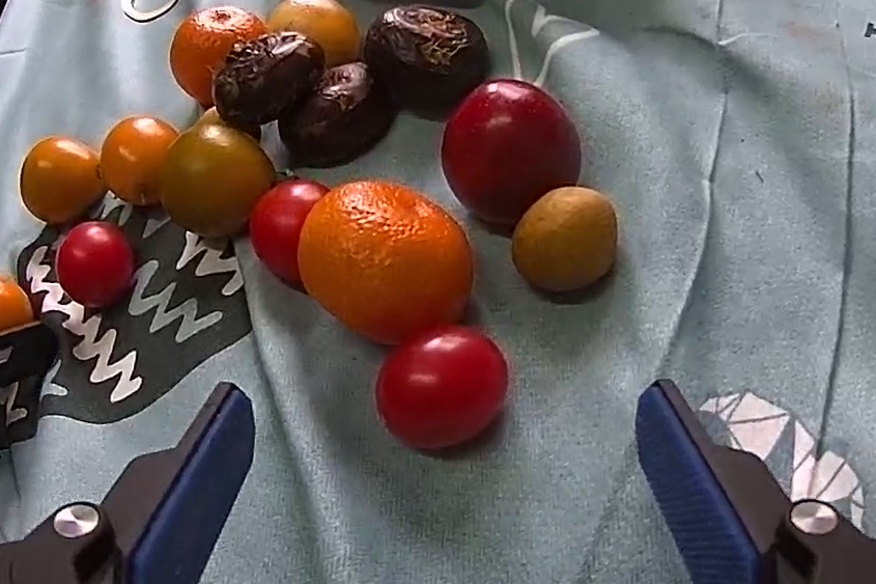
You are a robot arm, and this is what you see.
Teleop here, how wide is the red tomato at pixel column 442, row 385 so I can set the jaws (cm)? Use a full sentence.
The true width of the red tomato at pixel column 442, row 385 is 3.1 centimetres.

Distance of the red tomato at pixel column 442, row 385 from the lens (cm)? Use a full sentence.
The red tomato at pixel column 442, row 385 sits 13.4 centimetres from the camera.

